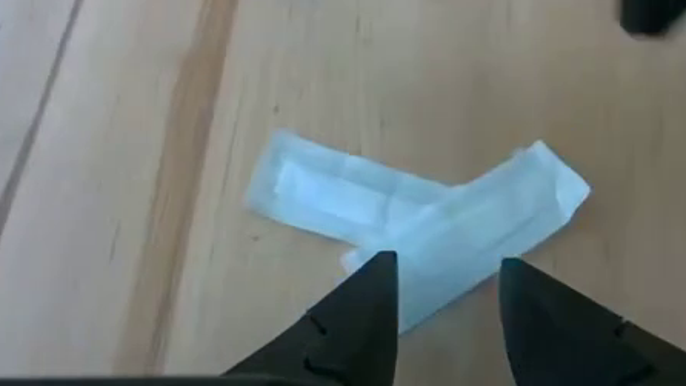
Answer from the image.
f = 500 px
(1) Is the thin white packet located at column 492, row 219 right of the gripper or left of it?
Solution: Right
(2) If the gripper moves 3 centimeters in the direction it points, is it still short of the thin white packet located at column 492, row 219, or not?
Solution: No
